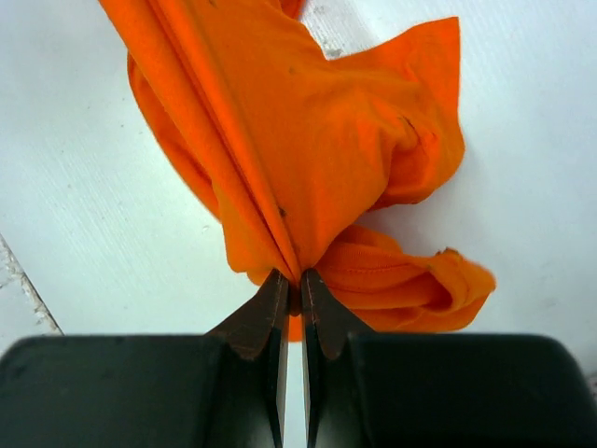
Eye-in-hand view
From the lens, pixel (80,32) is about 349 mm away.
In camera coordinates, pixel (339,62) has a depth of 300 mm.
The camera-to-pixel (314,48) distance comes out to 293 mm.
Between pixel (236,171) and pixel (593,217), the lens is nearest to pixel (236,171).
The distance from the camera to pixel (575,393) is 30 mm.
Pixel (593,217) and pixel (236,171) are 314 mm apart.
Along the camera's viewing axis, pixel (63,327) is 409 mm out.
